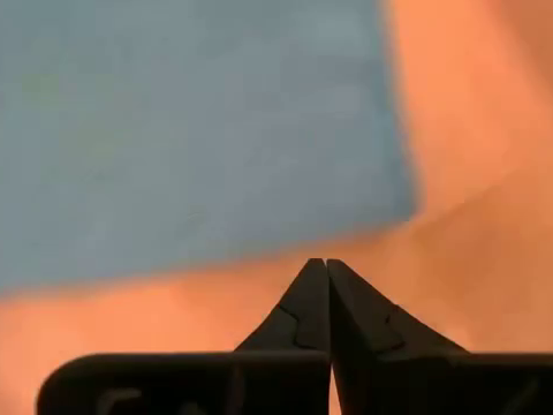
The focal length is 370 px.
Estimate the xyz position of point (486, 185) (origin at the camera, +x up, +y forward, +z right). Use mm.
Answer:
(8, 132, 77)

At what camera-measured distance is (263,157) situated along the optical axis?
143mm

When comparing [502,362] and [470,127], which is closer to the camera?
[502,362]

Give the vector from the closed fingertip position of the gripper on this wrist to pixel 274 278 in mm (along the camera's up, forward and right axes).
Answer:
(-9, 37, -17)

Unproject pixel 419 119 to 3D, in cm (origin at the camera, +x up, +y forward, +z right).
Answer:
(3.2, 13.4, 5.3)

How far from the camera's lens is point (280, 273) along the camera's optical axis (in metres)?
0.145

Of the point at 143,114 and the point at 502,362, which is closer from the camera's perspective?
the point at 502,362

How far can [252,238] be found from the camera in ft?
0.478

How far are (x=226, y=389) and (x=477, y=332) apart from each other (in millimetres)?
133

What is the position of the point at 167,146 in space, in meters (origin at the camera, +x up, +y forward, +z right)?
(0.024, 0.148, -0.042)

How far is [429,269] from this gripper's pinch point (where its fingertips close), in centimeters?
5.0

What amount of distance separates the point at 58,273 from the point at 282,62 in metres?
0.125

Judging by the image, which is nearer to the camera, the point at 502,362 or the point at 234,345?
the point at 502,362

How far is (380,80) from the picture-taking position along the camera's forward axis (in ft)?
0.441

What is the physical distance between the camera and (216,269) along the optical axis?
14.9 cm

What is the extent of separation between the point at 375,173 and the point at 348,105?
0.027 metres

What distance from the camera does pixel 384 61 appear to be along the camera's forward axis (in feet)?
0.438

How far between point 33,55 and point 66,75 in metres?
0.016

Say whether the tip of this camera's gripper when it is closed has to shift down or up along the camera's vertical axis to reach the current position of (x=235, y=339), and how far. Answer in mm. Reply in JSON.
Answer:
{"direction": "down", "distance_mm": 34}

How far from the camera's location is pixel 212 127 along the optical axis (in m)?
0.145

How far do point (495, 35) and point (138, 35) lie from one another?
13.3 cm

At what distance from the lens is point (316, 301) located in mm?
76

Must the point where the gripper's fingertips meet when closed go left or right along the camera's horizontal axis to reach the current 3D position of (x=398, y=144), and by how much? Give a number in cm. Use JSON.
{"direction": "right", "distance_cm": 2.8}

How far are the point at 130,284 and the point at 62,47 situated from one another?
98mm

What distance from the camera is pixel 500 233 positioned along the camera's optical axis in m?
0.133
